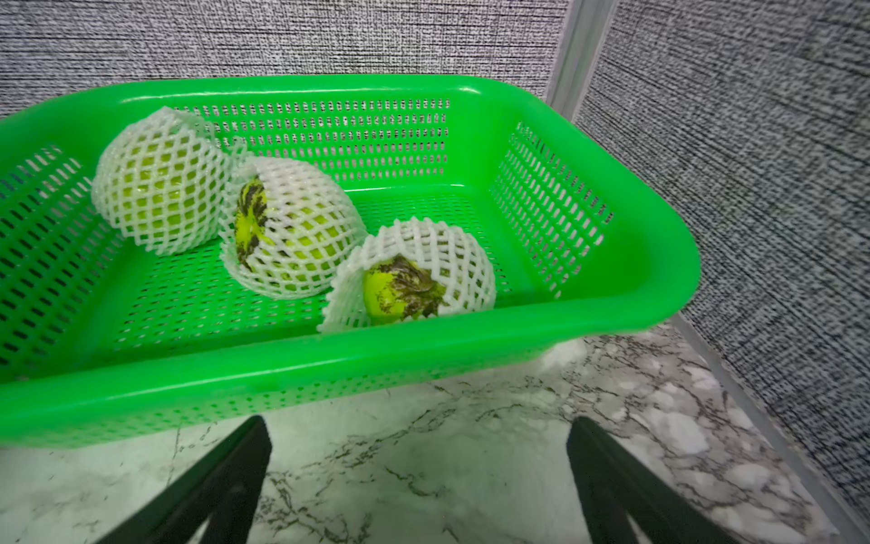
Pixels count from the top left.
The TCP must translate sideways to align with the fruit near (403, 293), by 12 mm to the left.
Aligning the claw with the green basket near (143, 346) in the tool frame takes 181 mm to the left and 43 mm down.
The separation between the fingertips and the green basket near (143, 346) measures 205 mm.
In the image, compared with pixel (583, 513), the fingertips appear higher.
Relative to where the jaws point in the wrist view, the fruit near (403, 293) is 4 mm up.
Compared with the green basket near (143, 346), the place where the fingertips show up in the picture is lower.
